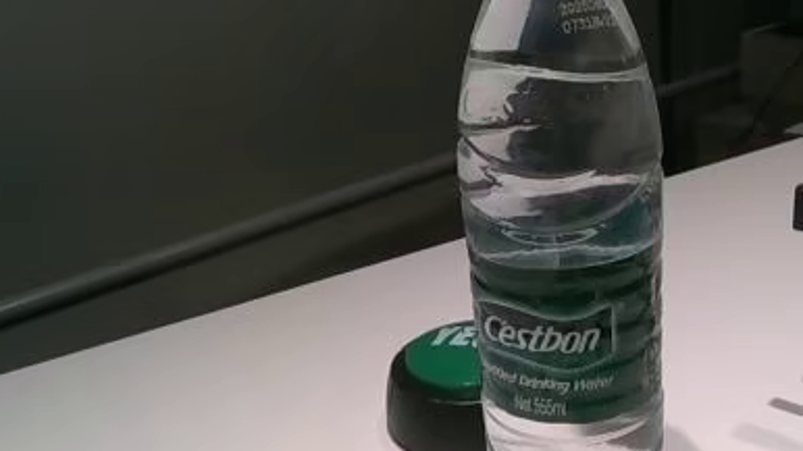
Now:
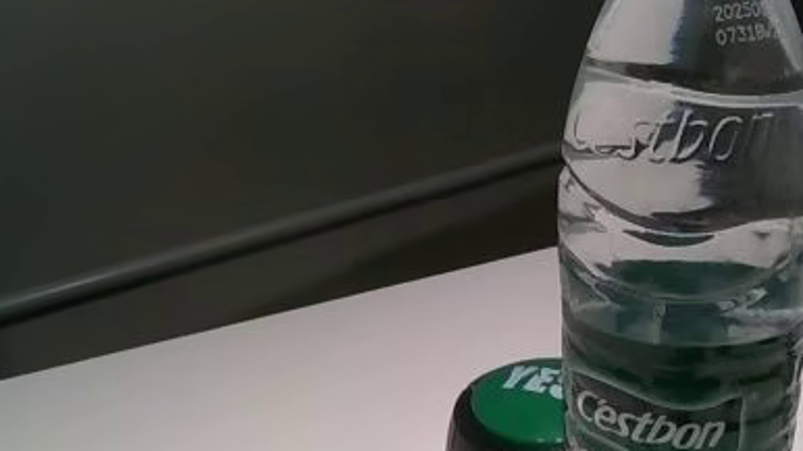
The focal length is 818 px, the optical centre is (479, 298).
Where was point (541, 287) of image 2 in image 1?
[461, 267]
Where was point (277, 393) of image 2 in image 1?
[230, 375]
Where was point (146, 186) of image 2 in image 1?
[82, 206]
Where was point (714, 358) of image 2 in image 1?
[585, 277]
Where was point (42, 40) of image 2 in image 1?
out of view
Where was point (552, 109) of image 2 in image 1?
hidden
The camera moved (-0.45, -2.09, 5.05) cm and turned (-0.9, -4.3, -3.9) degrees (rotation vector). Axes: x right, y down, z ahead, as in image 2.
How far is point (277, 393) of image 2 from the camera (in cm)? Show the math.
In image 1: (230, 375)
Lens distortion: small
Corrected for the turn = (230, 375) rotated by (0.9, 4.3, 3.9) degrees = (292, 346)
Disparity in y = 346 - 393 = -47 px
Pixels from centre = 346 - 298 = 48 px
Depth = (focal length * move down - pixels from centre * move ahead) / disparity = (818 * (-2.09) - 48 * 5.05) / (-47) = (-1709.62 - 242.4) / (-47) = -1952.02 / (-47) = 41.5 cm
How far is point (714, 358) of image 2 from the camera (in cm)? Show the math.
In image 1: (585, 277)
Lens distortion: small
Corrected for the turn = (585, 277) rotated by (0.9, 4.3, 3.9) degrees = (650, 273)
Disparity in y = 273 - 358 = -85 px
Pixels from centre = 273 - 298 = -25 px
Depth = (focal length * move down - pixels from centre * move ahead) / disparity = (818 * (-2.09) - (-25) * 5.05) / (-85) = (-1709.62 - (-126.25)) / (-85) = -1583.37 / (-85) = 18.6 cm
